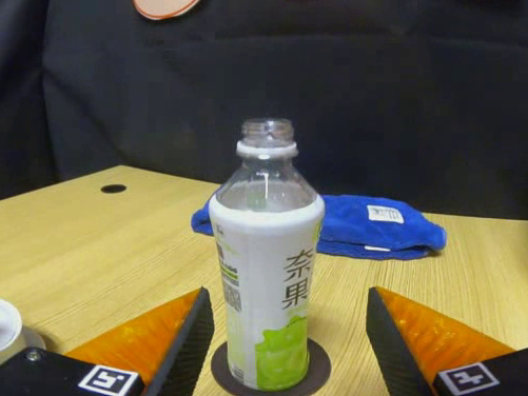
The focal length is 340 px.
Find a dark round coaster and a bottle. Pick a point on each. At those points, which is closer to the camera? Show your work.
Dark round coaster: at (317, 374), depth ≈ 20.1 cm
Bottle: at (266, 208), depth ≈ 14.5 cm
Compare the depths: 14.5 < 20.1
Closer to the camera: bottle
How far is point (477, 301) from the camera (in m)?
0.276
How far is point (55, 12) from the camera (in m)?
0.691
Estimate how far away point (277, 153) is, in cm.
15.4
